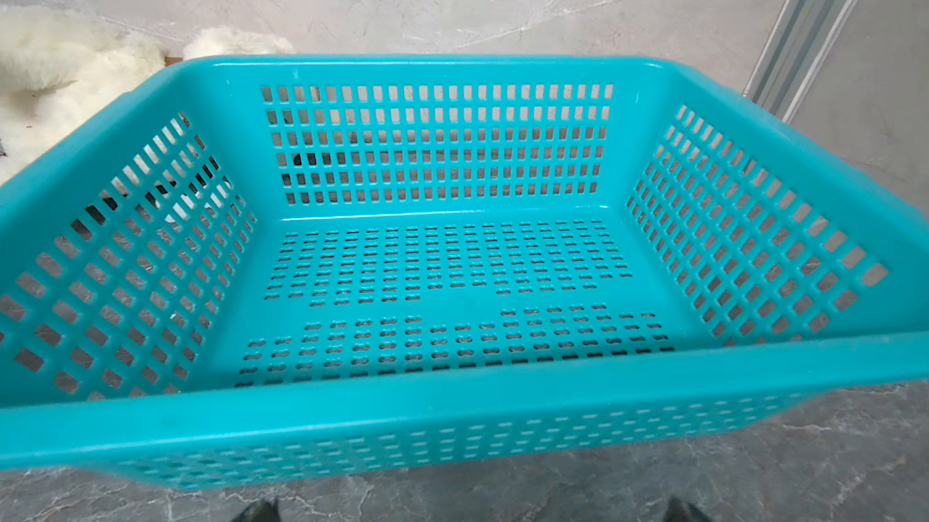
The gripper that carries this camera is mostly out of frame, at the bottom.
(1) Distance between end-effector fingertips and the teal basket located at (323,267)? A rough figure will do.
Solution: 0.21m
